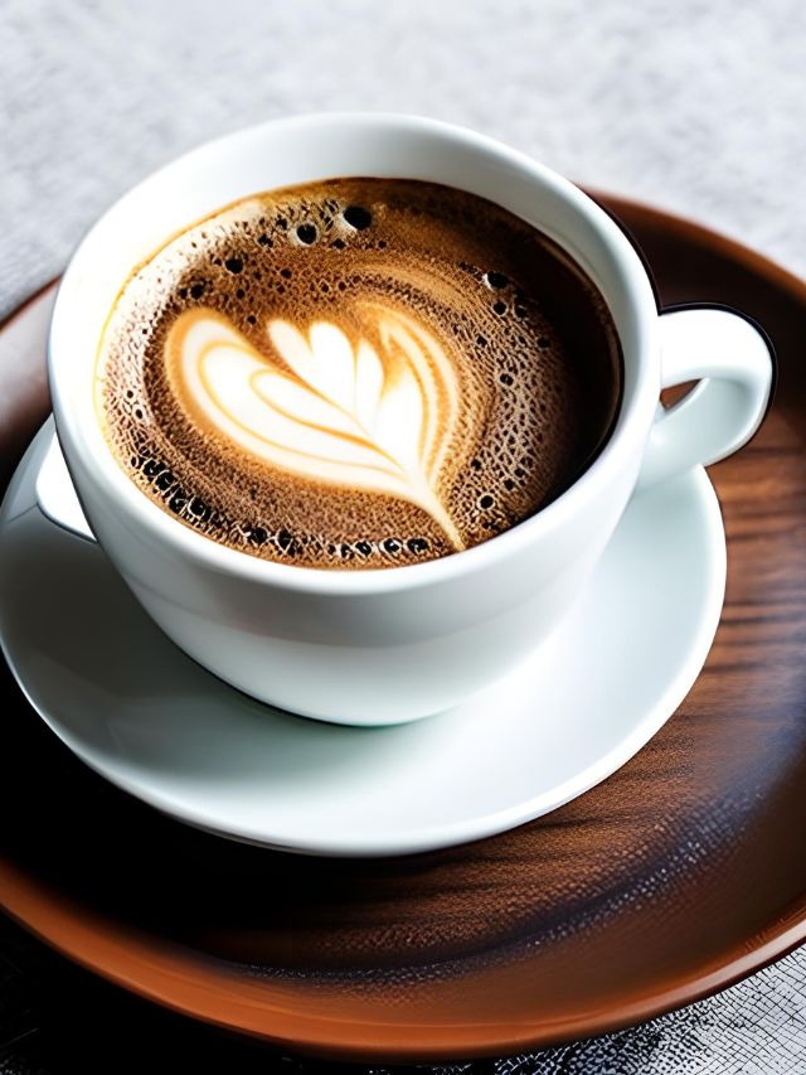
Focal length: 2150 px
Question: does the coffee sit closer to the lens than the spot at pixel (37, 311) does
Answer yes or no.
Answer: Yes

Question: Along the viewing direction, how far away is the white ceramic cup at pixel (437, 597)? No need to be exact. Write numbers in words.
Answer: Twelve inches

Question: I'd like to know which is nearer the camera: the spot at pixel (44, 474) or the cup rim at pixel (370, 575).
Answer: The cup rim at pixel (370, 575)

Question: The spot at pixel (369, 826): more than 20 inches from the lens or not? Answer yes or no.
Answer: No

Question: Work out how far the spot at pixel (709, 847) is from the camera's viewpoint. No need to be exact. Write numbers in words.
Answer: Fourteen inches

